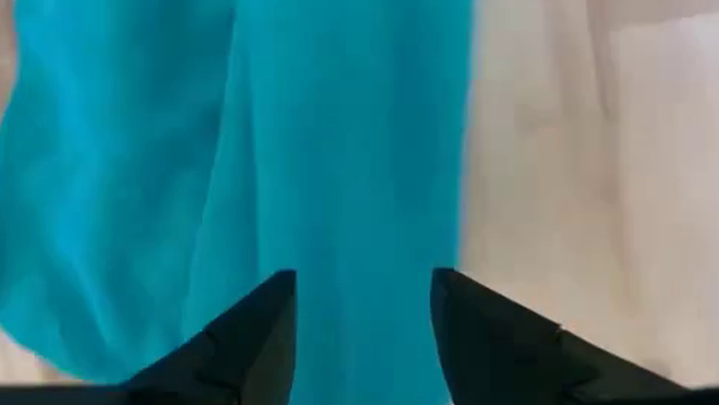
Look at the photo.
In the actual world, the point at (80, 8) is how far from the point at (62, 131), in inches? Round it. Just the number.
2
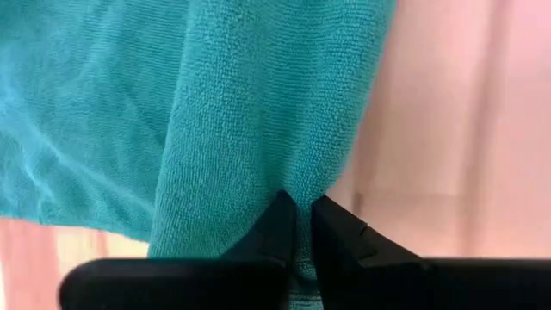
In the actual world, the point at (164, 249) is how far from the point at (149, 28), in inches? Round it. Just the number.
4
